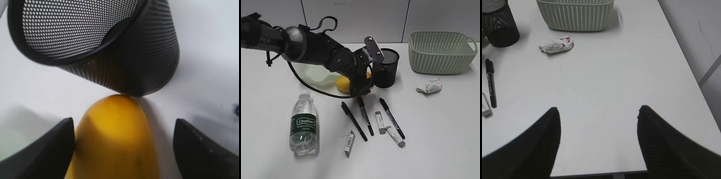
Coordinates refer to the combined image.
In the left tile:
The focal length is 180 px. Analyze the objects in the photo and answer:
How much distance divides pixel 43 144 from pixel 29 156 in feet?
0.033

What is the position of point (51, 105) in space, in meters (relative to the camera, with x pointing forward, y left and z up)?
(0.198, 0.072, -0.024)

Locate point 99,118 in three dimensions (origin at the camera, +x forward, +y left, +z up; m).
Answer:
(0.117, 0.013, -0.023)

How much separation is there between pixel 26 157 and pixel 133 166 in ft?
0.180

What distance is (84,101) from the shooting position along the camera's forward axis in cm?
18.4

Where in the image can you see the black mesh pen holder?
[123,63]

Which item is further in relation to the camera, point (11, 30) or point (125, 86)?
point (125, 86)

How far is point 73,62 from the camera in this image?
7.7 cm

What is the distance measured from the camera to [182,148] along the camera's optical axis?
0.345ft

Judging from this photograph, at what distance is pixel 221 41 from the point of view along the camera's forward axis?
147 millimetres

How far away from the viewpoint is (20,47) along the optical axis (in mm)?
92

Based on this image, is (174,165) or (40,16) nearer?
(40,16)

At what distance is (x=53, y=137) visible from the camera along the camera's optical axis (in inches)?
3.61

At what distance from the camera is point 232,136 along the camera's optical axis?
0.426 ft

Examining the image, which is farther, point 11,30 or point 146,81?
point 146,81

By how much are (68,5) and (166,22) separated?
0.075 m

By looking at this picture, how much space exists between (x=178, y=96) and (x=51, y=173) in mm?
107

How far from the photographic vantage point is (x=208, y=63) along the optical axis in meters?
0.147

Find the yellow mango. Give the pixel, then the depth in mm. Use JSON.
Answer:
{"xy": [115, 141], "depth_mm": 106}
